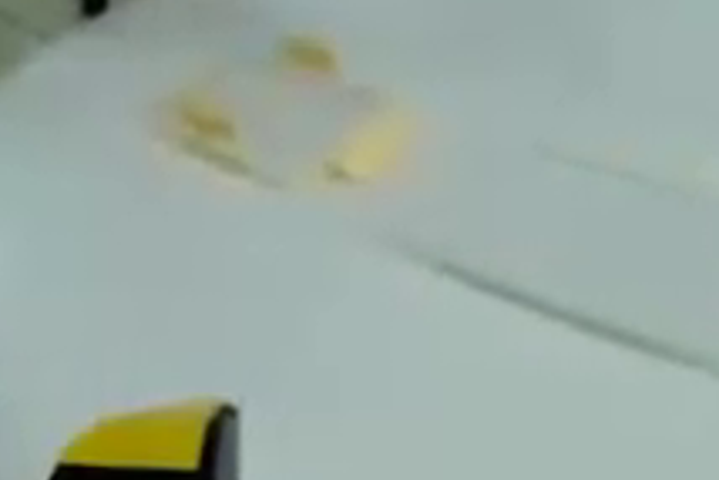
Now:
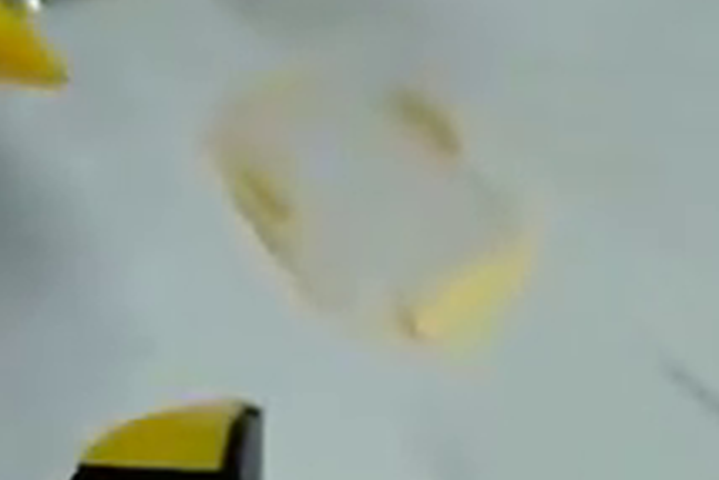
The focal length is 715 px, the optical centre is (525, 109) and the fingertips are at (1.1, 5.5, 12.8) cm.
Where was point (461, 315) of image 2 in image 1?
[378, 159]
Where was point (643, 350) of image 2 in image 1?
[525, 147]
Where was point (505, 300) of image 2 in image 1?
[406, 143]
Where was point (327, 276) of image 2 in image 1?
[269, 167]
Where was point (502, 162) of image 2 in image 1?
[378, 74]
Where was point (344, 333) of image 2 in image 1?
[290, 194]
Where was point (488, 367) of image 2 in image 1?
[407, 181]
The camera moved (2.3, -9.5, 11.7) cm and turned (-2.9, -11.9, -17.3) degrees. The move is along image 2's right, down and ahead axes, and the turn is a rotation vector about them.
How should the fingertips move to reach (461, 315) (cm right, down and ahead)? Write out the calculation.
Match in image 1: (378, 159)
Lens distortion: small
Corrected for the turn = (378, 159) rotated by (2.9, 11.9, 17.3) degrees = (524, 100)
Parallax in y = 100 - 315 = -215 px
Pixels from centre = 100 - 109 = -9 px
Depth = (focal length × move down - pixels from centre × move ahead) / parallax = (715 × (-9.5) - (-9) × 11.7) / (-215) = (-6792.5 - (-105.3)) / (-215) = -6687.2 / (-215) = 31.1 cm
Right of the camera ≈ -2.9 cm
Down from the camera ≈ 9.3 cm
From the fingertips = (right, down, depth) - fingertips = (-2.9, 9.3, 31.1) - (1.1, 5.5, 12.8) = (-4.0, 3.8, 18.3) cm
Between the fingers? no
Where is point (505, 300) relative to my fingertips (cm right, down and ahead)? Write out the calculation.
Match in image 1: (406, 143)
Lens distortion: small
Corrected for the turn = (406, 143) rotated by (2.9, 11.9, 17.3) degrees = (554, 93)
Parallax in y = 93 - 300 = -207 px
Pixels from centre = 93 - 109 = -16 px
Depth = (focal length × move down - pixels from centre × move ahead) / parallax = (715 × (-9.5) - (-16) × 11.7) / (-207) = (-6792.5 - (-187.2)) / (-207) = -6605.3 / (-207) = 31.9 cm
Right of the camera ≈ -0.9 cm
Down from the camera ≈ 8.8 cm
From the fingertips = (right, down, depth) - fingertips = (-0.9, 8.8, 31.9) - (1.1, 5.5, 12.8) = (-2.0, 3.3, 19.1) cm
Between the fingers? no
